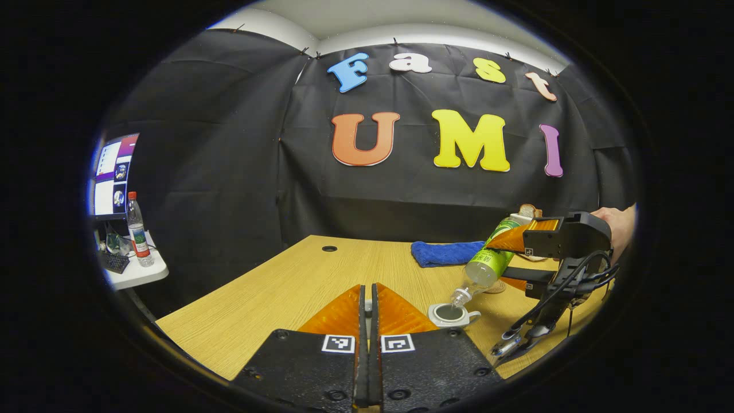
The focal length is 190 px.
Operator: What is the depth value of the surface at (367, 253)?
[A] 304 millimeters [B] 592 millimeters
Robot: B
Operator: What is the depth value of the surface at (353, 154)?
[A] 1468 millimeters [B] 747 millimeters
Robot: B
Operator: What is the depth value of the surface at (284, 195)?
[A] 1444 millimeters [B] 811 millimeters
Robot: B
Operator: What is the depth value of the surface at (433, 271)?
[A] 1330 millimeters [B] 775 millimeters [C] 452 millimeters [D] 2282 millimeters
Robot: C
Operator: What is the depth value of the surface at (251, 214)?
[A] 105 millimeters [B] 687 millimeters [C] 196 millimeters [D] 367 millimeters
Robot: B
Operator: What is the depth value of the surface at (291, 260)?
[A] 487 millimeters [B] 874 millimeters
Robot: A
